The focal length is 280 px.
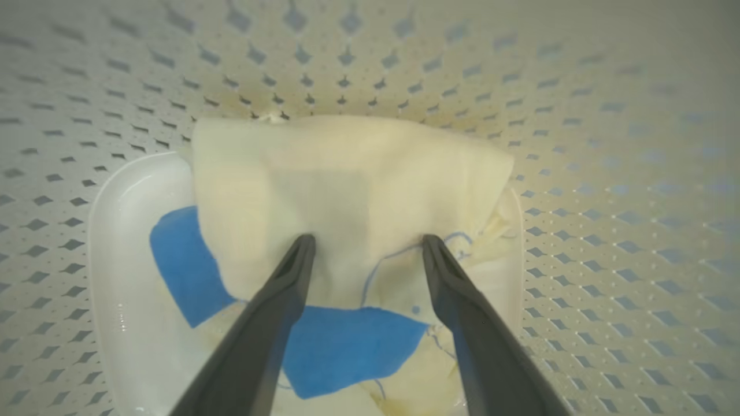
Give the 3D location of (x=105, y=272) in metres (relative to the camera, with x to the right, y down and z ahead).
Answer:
(-0.128, 0.035, 0.135)

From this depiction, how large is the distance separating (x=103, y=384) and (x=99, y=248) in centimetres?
7.2

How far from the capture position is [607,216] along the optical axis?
10.1cm

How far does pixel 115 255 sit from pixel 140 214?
2.4 cm

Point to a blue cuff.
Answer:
(347, 347)

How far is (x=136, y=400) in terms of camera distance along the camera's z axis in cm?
14.9

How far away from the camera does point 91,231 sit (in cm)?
13.0

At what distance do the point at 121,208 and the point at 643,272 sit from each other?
21.6 centimetres

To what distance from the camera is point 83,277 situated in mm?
132

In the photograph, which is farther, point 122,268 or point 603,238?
point 122,268

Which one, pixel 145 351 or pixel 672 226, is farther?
pixel 145 351

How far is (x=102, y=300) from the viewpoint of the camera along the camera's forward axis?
0.452 feet

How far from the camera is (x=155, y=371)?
0.150m

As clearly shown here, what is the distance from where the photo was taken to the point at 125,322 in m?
0.142

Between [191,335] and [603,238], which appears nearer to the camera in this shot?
[603,238]

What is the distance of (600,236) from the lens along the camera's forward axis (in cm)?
10.4

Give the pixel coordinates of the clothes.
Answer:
(352, 174)

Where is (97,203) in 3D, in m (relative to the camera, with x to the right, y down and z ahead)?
(-0.125, 0.002, 0.128)
